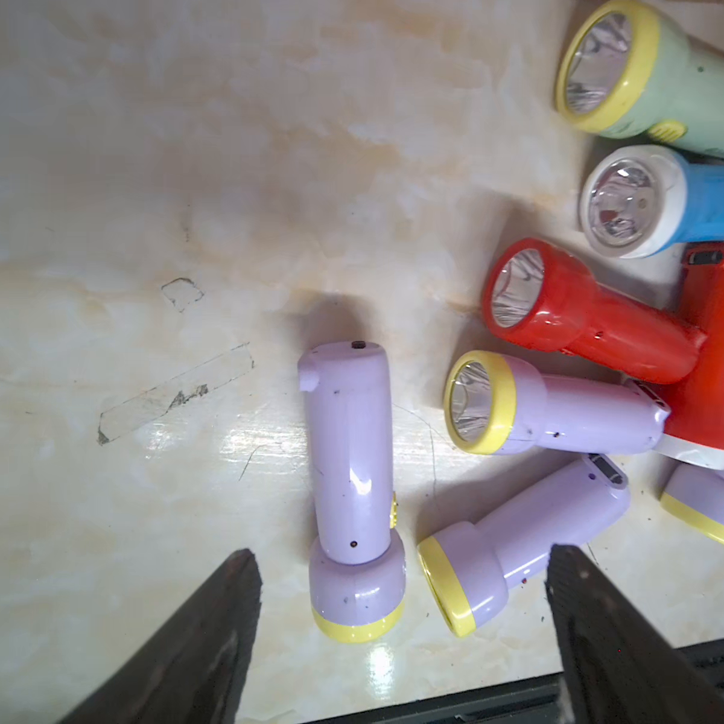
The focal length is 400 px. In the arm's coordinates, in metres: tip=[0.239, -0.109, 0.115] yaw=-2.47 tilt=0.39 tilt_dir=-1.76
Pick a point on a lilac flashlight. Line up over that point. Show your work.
Lilac flashlight: pixel (706, 496)
Going straight down, the gripper lands at: (345, 437)
Gap right in the picture ≈ 0.224 m
Gap up in the picture ≈ -0.069 m
Picture right, in the arm's axes = (cos(yaw), sin(yaw)) = (cos(-2.47), sin(-2.47)) = (-0.783, -0.622)
Picture up, in the arm's axes = (-sin(yaw), cos(yaw)) = (0.622, -0.783)
Move = gap right * picture right + gap up * picture up = 0.224 * (-0.783, -0.622) + (-0.069) * (0.622, -0.783) = (-0.218, -0.085) m
New position = tip + move = (0.239, -0.109) + (-0.218, -0.085) = (0.021, -0.194) m
Distance to move = sqrt((-0.218)^2 + (-0.085)^2) = 0.234 m
Lined up to begin with (within 0.02 m)? 0.234 >= 0.02, so no
